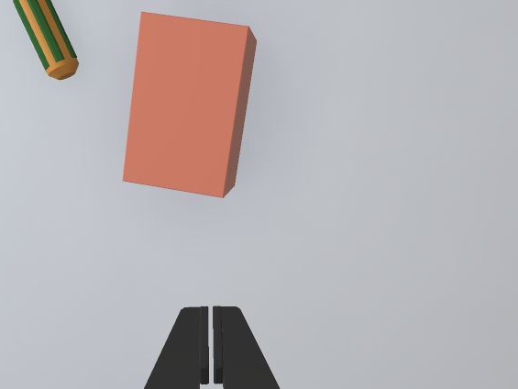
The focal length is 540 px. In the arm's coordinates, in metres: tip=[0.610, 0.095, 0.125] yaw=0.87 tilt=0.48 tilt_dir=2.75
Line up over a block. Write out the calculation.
Block: pixel (188, 104)
Where the gripper would land: (256, 211)
Gap right in the picture ≈ -0.022 m
Gap up in the picture ≈ 0.044 m
Picture right, in the arm's axes = (cos(yaw), sin(yaw)) = (cos(0.87), sin(0.87)) = (0.645, 0.764)
Picture up, in the arm's axes = (-sin(yaw), cos(yaw)) = (-0.764, 0.645)
Move = gap right × picture right + gap up × picture up = -0.022 × (0.645, 0.764) + 0.044 × (-0.764, 0.645) = (-0.048, 0.012) m
Target = tip + move = (0.610, 0.095) + (-0.048, 0.012) = (0.562, 0.107) m
Distance to move = √((-0.048)² + 0.012²) = 0.049 m
Lined up to begin with (within 0.02 m)? 0.049 ≥ 0.02, so no
